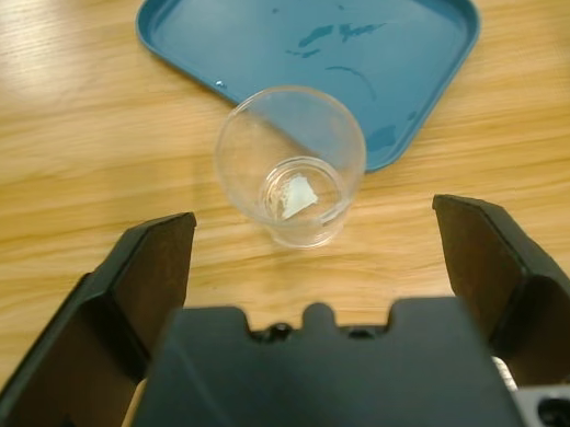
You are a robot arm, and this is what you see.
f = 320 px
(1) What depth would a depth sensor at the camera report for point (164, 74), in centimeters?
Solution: 27.6 centimeters
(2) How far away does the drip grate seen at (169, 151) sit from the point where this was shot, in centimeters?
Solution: not in frame
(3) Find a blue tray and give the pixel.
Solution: (414, 21)
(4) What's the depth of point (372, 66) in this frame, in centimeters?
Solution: 25.5 centimeters
